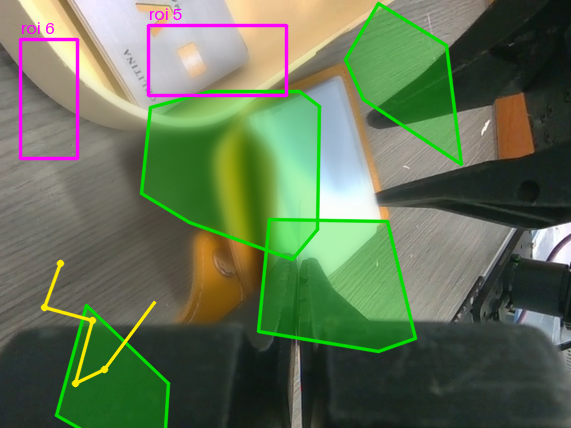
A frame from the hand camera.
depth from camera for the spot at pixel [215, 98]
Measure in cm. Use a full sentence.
The depth of the spot at pixel [215, 98] is 13.9 cm.
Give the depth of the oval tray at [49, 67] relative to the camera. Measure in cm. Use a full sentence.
The estimated depth of the oval tray at [49, 67] from the camera is 9.8 cm.
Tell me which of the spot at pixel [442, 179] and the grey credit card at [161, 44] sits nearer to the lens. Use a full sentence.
Comparing how far the spot at pixel [442, 179] and the grey credit card at [161, 44] are from the camera, the nearer is the grey credit card at [161, 44].
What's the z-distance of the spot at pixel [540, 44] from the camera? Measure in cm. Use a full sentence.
The camera sees the spot at pixel [540, 44] at a depth of 14.2 cm.
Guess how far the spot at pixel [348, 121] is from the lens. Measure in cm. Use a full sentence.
The estimated depth of the spot at pixel [348, 121] from the camera is 20.2 cm.
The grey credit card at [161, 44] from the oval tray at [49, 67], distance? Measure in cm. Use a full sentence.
The Euclidean distance from the grey credit card at [161, 44] to the oval tray at [49, 67] measures 4.6 cm.
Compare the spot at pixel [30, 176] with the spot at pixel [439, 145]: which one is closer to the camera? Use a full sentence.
Looking at the spot at pixel [30, 176] and the spot at pixel [439, 145], what sits nearer the lens is the spot at pixel [30, 176].
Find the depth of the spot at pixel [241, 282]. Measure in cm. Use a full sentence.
The camera sees the spot at pixel [241, 282] at a depth of 12.2 cm.
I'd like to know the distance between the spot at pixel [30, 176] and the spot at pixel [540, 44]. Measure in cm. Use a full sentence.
The real-world distance between the spot at pixel [30, 176] and the spot at pixel [540, 44] is approximately 18.6 cm.
